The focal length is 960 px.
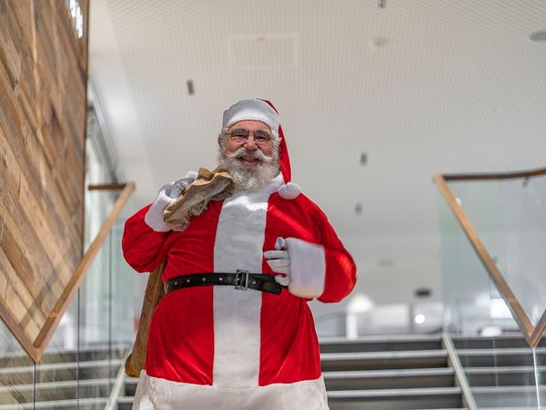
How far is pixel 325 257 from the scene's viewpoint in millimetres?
2824

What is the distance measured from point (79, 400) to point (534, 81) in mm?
4706

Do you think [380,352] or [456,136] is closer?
[380,352]

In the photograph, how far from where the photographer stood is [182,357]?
8.87 feet

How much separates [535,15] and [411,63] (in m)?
1.04

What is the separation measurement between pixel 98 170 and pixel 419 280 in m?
7.88

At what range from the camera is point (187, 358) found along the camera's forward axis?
106 inches

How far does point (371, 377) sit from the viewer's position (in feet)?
18.9

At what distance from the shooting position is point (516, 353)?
4.71 m

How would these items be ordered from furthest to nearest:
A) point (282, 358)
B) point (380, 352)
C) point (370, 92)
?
point (370, 92) > point (380, 352) > point (282, 358)

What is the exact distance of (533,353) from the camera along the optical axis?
4.29 meters

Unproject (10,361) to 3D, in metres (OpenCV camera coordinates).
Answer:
(-0.86, 0.51, 3.12)

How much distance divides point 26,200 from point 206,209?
1692mm

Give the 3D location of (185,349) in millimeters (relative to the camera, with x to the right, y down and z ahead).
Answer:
(-249, 410, 2713)

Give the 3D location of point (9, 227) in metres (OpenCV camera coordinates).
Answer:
(-1.10, 0.09, 3.98)

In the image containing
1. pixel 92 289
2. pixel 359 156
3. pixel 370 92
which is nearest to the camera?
pixel 92 289

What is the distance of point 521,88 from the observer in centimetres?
783

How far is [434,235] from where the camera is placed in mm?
12977

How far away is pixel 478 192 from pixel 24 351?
3608 mm

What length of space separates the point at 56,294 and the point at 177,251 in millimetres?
2428

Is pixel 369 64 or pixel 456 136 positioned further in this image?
pixel 456 136

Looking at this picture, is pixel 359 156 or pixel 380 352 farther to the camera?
pixel 359 156

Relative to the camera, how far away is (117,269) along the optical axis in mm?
5965
